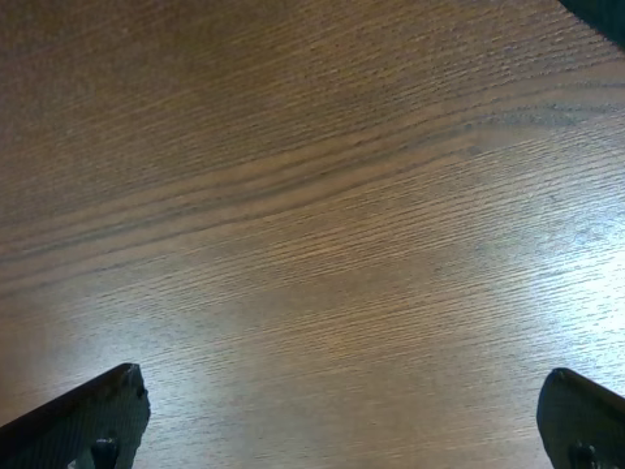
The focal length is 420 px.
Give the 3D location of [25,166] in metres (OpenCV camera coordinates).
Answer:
(-0.155, -0.037, 0.238)

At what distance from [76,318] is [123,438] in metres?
0.214

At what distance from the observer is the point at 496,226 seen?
0.206 metres

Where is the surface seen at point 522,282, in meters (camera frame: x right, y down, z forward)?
(0.111, 0.025, 0.215)

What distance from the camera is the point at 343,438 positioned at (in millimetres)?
273

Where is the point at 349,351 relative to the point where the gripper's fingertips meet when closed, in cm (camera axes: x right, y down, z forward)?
(1.6, 3.4, 15.3)

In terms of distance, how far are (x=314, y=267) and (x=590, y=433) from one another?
16.7 cm

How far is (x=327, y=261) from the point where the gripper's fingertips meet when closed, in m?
0.136

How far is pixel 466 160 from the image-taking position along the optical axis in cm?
19.7

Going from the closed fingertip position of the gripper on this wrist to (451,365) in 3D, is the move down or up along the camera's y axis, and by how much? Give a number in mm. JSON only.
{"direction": "down", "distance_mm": 42}

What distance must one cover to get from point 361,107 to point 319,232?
0.067 meters

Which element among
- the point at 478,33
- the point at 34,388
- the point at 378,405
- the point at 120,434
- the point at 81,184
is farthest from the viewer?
the point at 34,388

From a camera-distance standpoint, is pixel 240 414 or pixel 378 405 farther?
pixel 240 414

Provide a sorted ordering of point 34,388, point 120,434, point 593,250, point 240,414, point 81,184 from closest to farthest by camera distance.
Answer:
1. point 120,434
2. point 593,250
3. point 81,184
4. point 240,414
5. point 34,388

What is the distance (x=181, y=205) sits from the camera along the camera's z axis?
0.231 meters

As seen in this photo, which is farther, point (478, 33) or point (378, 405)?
point (378, 405)

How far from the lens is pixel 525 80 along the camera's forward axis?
0.180 m

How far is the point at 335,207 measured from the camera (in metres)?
0.217

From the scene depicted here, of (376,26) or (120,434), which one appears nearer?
(120,434)

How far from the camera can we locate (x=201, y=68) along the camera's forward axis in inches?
8.00

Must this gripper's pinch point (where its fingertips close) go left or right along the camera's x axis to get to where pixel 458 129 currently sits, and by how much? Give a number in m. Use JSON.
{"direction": "right", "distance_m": 0.062}

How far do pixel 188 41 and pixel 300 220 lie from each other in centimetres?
10.0

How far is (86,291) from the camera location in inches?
10.34

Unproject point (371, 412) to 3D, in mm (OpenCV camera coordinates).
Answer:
(37, 111, 262)

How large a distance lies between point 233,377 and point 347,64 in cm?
19.5

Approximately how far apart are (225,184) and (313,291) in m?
0.075

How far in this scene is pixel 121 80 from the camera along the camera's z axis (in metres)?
0.212
